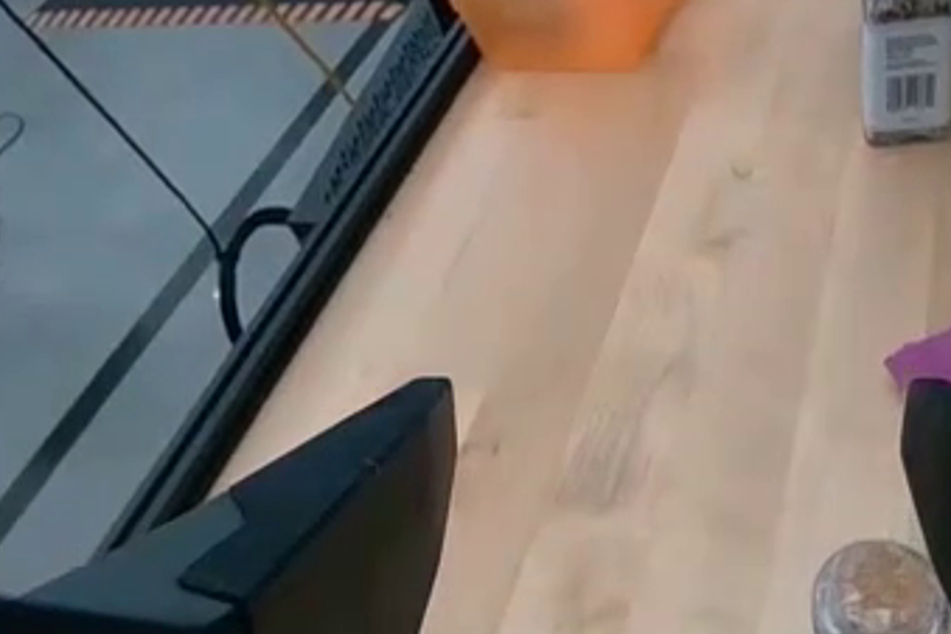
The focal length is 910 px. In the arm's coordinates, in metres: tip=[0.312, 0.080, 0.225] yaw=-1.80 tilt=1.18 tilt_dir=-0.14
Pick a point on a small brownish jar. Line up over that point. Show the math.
Small brownish jar: at (876, 612)
Going straight down, the gripper lands: below the image
Error right in the image ≈ 0.033 m
Error up in the image ≈ 0.056 m
Image right, in the arm's axes = (cos(yaw), sin(yaw)) = (cos(-1.80), sin(-1.80)) = (-0.227, -0.974)
Image up, in the arm's axes = (-sin(yaw), cos(yaw)) = (0.974, -0.227)
Move = error right × image right + error up × image up = 0.033 × (-0.227, -0.974) + 0.056 × (0.974, -0.227) = (0.047, -0.045) m
Target = tip + move = (0.312, 0.080) + (0.047, -0.045) = (0.359, 0.035) m
Distance to move = √(0.047² + (-0.045)²) = 0.065 m
Already lined up (within 0.02 m)? 0.065 ≥ 0.02, so no
